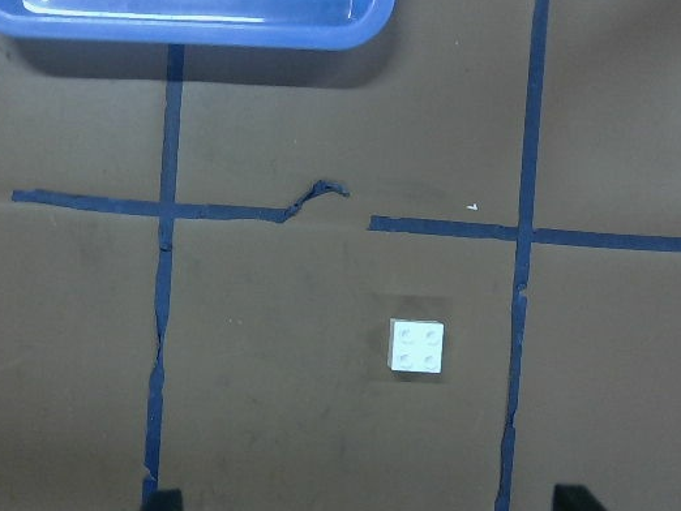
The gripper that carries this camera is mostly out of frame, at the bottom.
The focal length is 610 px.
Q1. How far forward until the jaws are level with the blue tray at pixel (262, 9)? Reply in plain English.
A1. To be level with the blue tray, the gripper must still advance 26.1 centimeters.

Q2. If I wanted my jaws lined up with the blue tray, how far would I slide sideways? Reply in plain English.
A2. Taken left-right from the claw, the blue tray is located 5.0 centimeters to the left.

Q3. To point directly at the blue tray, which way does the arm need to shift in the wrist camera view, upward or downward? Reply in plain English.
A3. For pointing at the blue tray, the required shift in the wrist image is up.

